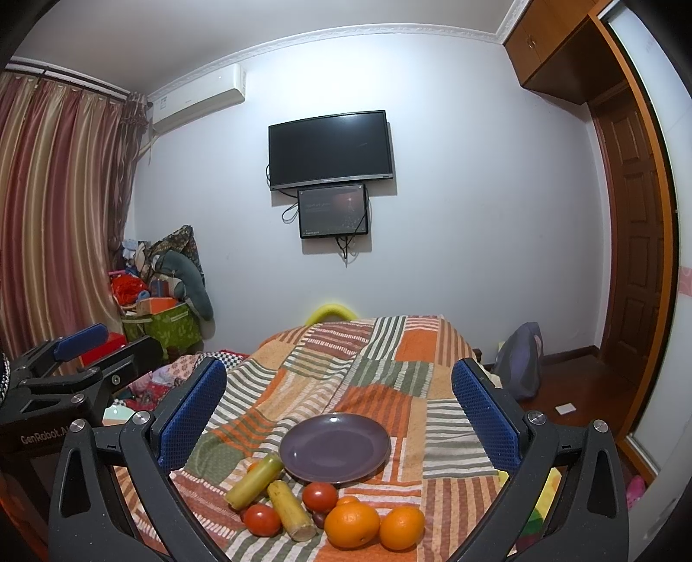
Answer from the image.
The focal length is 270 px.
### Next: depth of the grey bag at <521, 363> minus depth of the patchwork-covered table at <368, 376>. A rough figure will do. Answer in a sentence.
How much farther the grey bag at <521, 363> is than the patchwork-covered table at <368, 376> from the camera: 2 feet.

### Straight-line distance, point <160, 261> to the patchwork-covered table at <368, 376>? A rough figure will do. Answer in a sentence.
Point <160, 261> and the patchwork-covered table at <368, 376> are 5 feet apart.

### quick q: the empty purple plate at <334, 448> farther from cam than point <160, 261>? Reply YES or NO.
NO

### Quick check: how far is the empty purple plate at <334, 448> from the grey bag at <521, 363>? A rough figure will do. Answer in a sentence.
The segment joining the empty purple plate at <334, 448> and the grey bag at <521, 363> has a length of 4 feet.

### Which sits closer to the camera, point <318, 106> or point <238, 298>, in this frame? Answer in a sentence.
Between point <238, 298> and point <318, 106>, the nearer to the camera turns out to be point <318, 106>.

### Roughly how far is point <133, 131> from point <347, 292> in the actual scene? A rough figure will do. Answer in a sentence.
Between point <133, 131> and point <347, 292>, the distance is 7 feet.

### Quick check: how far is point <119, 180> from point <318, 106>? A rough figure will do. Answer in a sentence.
Measured point to point, point <119, 180> and point <318, 106> are 5 feet apart.

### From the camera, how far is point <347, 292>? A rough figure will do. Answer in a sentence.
From where the picture was taken, point <347, 292> is about 5 feet away.

